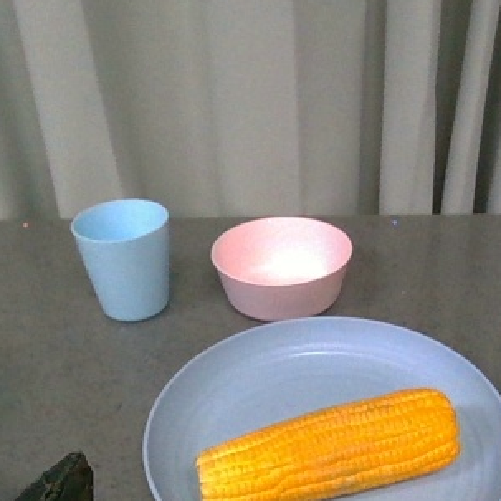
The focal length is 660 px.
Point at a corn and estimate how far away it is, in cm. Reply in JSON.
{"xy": [371, 443], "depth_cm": 36.9}
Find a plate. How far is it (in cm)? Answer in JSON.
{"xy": [276, 371], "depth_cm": 47.9}
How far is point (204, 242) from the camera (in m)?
0.671
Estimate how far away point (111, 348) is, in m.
0.524
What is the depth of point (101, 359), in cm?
51.2
